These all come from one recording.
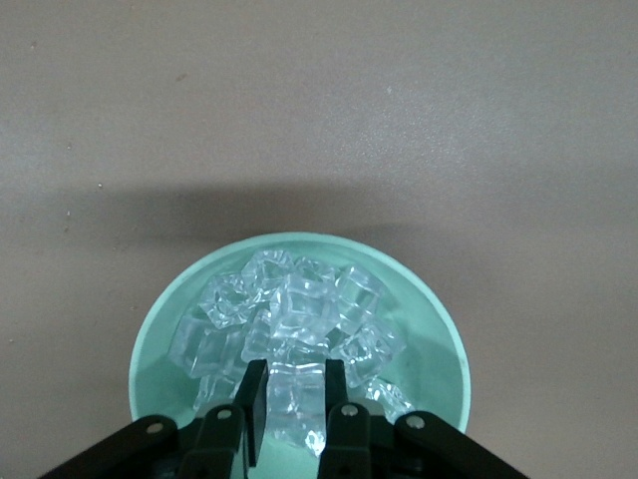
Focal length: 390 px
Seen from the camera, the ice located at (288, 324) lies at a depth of 171 mm.
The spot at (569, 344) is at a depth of 203 mm.
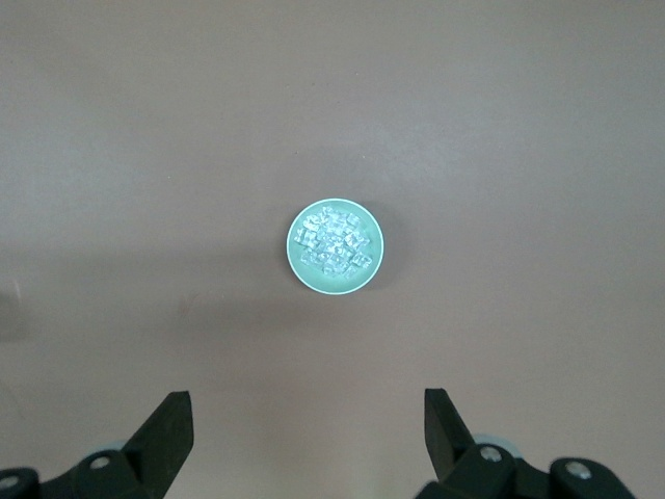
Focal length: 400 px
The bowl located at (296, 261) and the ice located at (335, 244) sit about 60 mm from each other.
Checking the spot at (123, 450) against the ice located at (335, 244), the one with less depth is the spot at (123, 450).
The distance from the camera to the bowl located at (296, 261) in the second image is 581 mm.
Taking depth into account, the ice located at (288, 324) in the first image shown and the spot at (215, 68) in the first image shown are 124 mm apart.
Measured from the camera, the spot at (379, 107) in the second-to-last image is 183 mm away.
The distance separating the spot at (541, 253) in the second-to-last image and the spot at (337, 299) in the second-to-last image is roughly 108 mm.
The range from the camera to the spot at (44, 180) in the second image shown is 613 mm.
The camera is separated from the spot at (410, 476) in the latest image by 662 mm.
